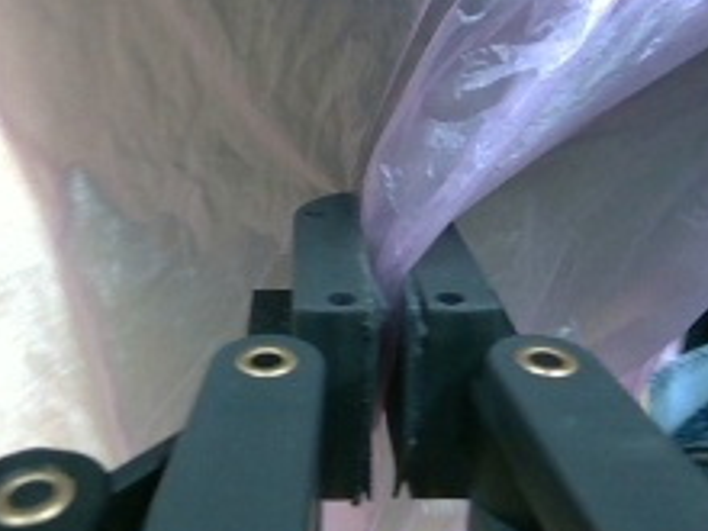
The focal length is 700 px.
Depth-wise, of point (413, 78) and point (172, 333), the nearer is point (413, 78).
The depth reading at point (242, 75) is 123 millimetres.
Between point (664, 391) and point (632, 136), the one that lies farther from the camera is point (664, 391).
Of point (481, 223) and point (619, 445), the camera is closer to point (619, 445).
